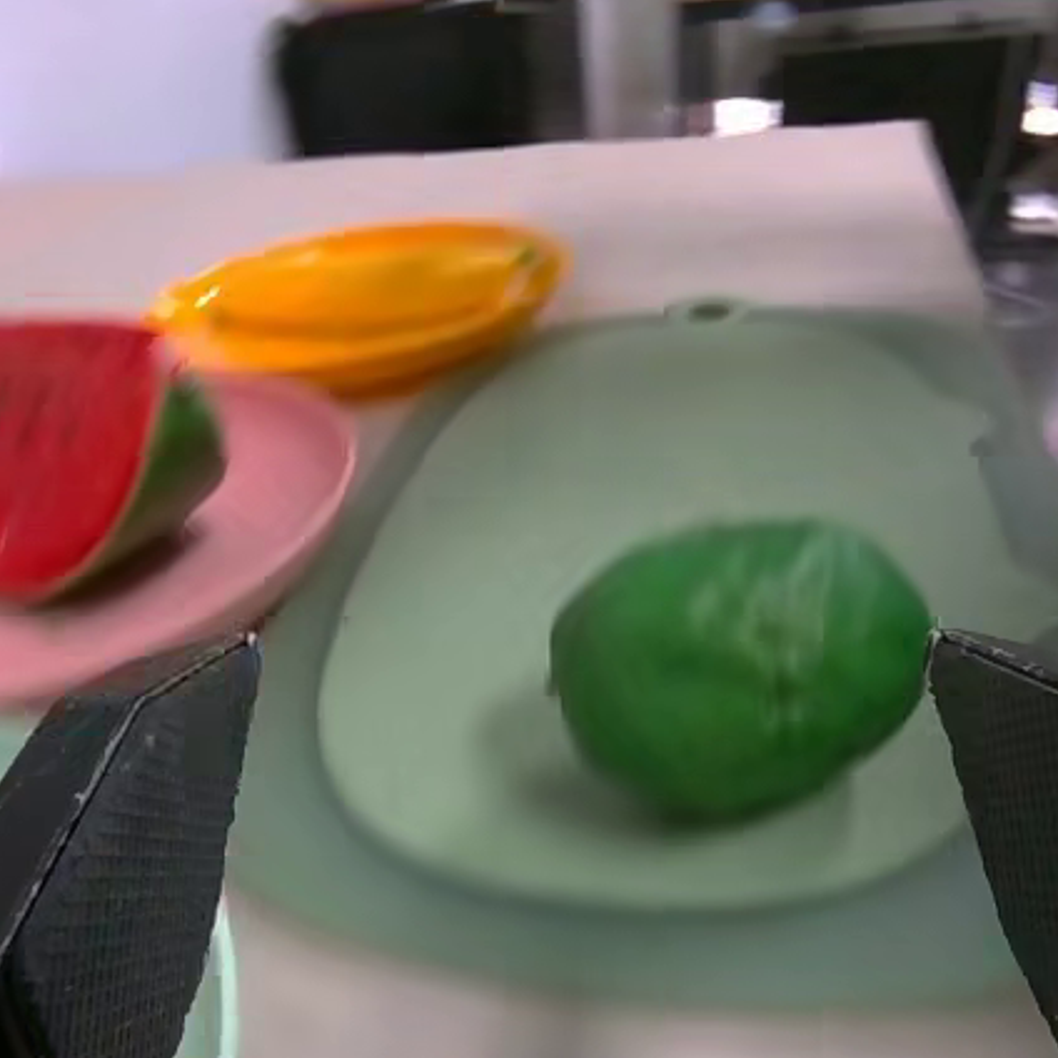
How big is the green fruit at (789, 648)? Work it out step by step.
True size ≈ 6.8 cm
Opposite edges: (569, 725), (922, 602)
Apparent size = √((922 - 569)² + (725 - 602)²) = 374 px
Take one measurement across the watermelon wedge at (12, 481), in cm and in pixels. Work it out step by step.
True size ≈ 7.8 cm
Opposite edges: (3, 598), (25, 319)
Apparent size = √((25 - 3)² + (598 - 319)²) = 280 px
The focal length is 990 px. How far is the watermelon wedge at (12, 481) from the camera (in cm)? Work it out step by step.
Distance = focal length × true size / apparent size = 990 × 7.8 / 280 = 27.6 cm
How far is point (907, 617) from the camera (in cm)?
17.5
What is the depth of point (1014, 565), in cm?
24.6
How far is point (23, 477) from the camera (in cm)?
26.9
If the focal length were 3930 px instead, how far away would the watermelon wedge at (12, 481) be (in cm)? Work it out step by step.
Distance = focal length × true size / apparent size = 3930 × 7.8 / 280 = 109.5 cm
